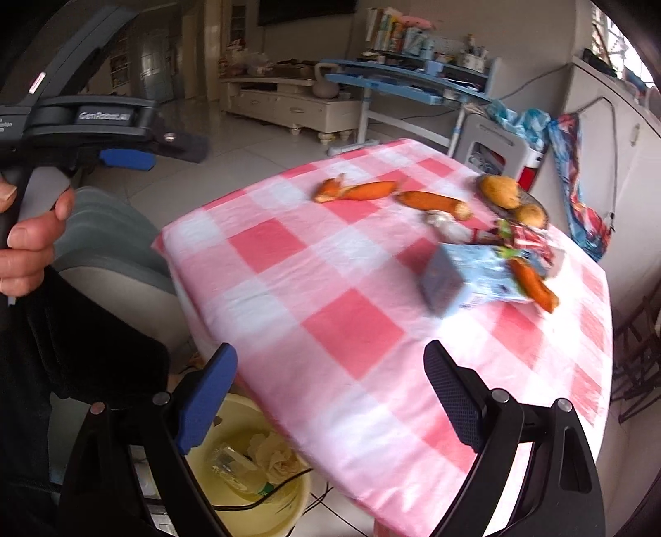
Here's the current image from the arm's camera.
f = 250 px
distance camera the blue carton located at (467, 276)
Tell me briefly.

5.9 inches or so.

Please report the distance between the lens and the crumpled red wrapper located at (525, 239). Tell me briefly.

Roughly 7.6 inches from the viewpoint.

Point (115, 283): how much farther than point (361, 337)? Answer in a sentence.

Point (115, 283) is 4.9 inches farther back.

Camera distance of point (377, 339)? Answer in a sentence.

It's 6.6 inches away.

How much distance separates the camera from point (250, 92)? Answer in a sentence.

The camera is 69.8 inches from point (250, 92).

Tell me the distance between the camera and the yellow bin located at (256, 487). Tell me briefly.

Maybe 12.4 inches.

Depth to point (245, 122), please. Tell me briefly.

Somewhere near 77.6 inches.

Can you estimate how far the crumpled red wrapper located at (525, 239) is from point (123, 261)? Tell me briefly.

Estimated: 21.1 inches.

